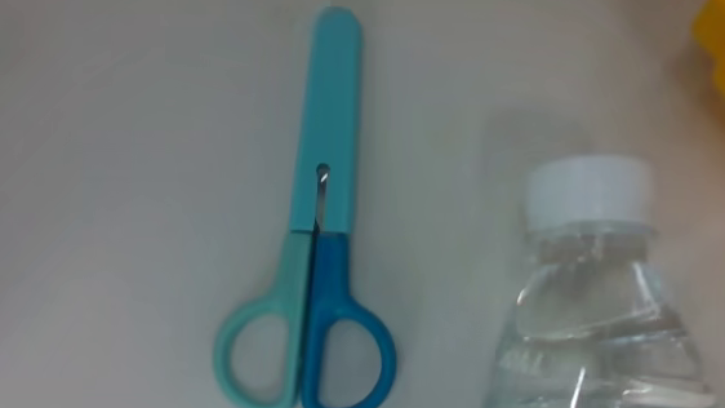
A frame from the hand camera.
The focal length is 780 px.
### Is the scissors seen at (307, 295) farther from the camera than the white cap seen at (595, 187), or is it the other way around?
the scissors

